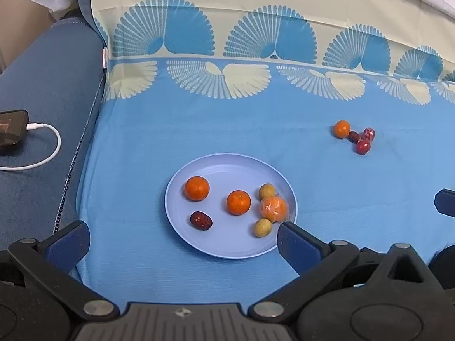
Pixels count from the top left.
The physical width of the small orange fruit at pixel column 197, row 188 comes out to 3.8 centimeters.
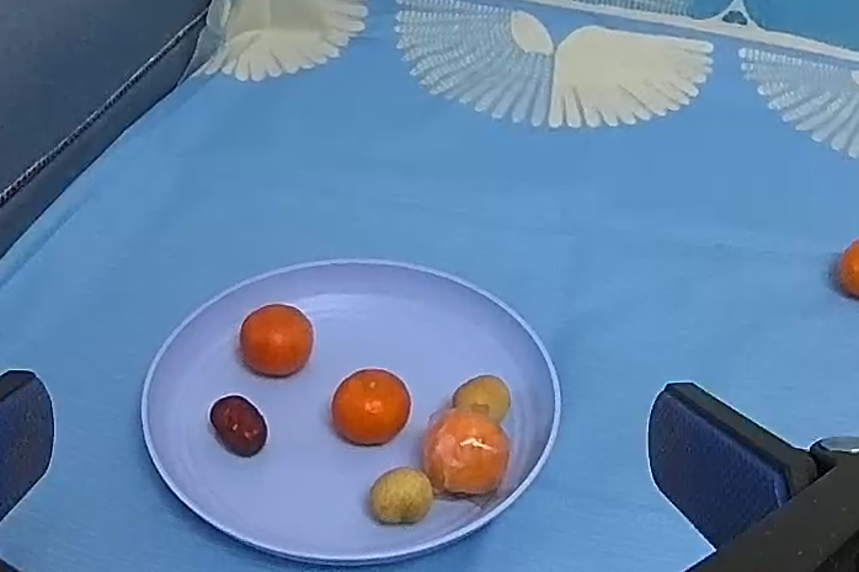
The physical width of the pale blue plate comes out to 20.1 centimeters.
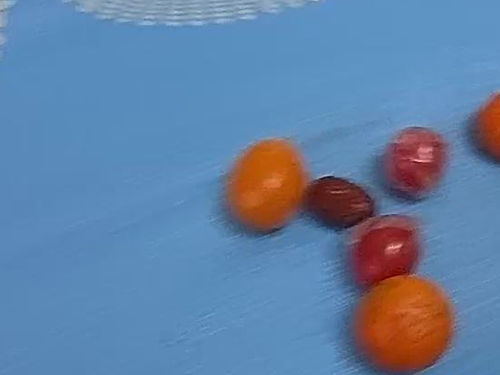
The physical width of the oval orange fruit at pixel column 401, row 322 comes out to 3.8 centimeters.
